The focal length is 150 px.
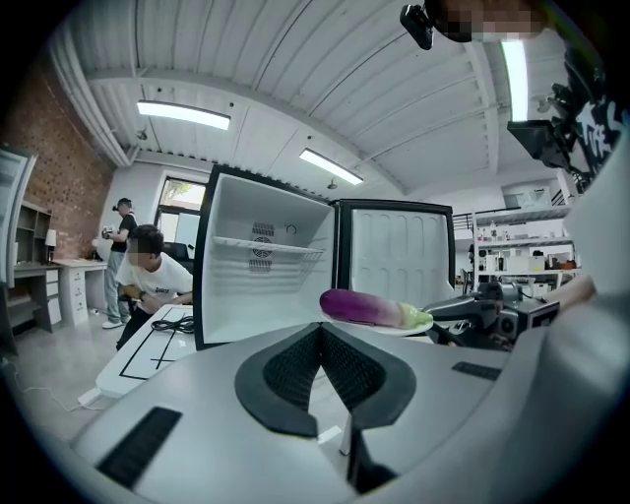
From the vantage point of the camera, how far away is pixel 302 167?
2721 millimetres

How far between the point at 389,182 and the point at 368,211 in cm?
278.9

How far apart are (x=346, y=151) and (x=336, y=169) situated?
12.99 inches

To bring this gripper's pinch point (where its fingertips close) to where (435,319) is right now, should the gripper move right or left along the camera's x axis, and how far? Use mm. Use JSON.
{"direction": "right", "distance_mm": 155}

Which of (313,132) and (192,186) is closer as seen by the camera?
(313,132)

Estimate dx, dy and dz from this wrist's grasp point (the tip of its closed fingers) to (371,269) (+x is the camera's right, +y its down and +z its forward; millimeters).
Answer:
(170, 5, 351)

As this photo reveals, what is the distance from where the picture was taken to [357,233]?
0.476 m

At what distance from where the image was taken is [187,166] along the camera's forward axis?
85.74 inches

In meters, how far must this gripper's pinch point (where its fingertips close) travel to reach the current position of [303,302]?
0.531

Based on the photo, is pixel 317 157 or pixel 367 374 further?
pixel 317 157

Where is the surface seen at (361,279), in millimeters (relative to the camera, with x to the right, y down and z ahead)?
(146, 90, 462)

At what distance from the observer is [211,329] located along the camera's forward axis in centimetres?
30.5

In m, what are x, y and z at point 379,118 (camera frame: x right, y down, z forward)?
(0.811, -1.708, 1.452)

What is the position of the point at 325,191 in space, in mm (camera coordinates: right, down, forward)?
(228, -1527, 3647)

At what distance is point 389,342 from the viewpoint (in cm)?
7.5

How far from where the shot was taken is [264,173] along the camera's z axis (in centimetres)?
294.2

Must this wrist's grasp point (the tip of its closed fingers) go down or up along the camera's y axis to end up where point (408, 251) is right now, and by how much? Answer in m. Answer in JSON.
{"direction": "up", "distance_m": 0.052}

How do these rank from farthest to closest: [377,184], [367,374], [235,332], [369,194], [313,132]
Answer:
1. [369,194]
2. [377,184]
3. [313,132]
4. [235,332]
5. [367,374]

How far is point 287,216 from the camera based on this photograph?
571 mm

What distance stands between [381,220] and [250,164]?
122.51 inches

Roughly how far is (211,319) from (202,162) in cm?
348.4

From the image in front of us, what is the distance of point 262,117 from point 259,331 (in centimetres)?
237.9

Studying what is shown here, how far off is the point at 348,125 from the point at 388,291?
221.8 cm

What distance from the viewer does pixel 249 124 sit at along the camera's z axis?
1.624 m

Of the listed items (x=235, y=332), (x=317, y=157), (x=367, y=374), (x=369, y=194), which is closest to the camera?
(x=367, y=374)

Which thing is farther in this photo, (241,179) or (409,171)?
(409,171)

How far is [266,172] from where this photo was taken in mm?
2918
